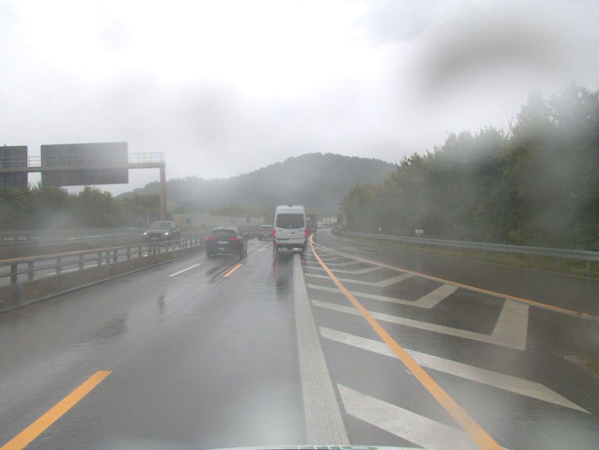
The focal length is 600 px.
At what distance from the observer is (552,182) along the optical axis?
3066cm

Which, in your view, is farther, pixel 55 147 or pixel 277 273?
pixel 55 147

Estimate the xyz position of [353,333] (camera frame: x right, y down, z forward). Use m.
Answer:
(0.78, 1.48, 8.65)

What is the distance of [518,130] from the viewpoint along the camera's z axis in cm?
3649

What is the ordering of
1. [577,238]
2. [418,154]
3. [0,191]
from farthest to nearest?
1. [0,191]
2. [418,154]
3. [577,238]

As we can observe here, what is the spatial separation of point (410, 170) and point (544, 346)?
4809cm

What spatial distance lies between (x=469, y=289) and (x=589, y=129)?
13884 millimetres

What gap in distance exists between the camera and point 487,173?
1566 inches

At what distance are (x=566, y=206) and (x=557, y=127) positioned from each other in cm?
372

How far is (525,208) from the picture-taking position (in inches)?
1304

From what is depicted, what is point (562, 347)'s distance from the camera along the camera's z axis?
318 inches

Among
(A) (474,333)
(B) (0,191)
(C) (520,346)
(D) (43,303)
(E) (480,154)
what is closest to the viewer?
(C) (520,346)

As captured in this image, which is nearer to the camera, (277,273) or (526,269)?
(526,269)

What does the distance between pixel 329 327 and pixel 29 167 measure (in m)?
61.4

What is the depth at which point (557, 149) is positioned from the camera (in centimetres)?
3067

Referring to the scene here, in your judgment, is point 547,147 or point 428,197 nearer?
point 547,147

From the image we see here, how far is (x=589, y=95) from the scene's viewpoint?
29751 millimetres

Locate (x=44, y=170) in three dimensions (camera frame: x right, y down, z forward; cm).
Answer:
(-2672, -541, 6319)

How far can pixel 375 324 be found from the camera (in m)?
9.56

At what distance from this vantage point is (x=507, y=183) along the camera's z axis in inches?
1397

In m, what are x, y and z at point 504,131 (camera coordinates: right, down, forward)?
(13.84, -6.00, 40.93)

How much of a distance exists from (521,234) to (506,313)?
76.4ft

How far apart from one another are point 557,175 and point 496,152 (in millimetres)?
7996
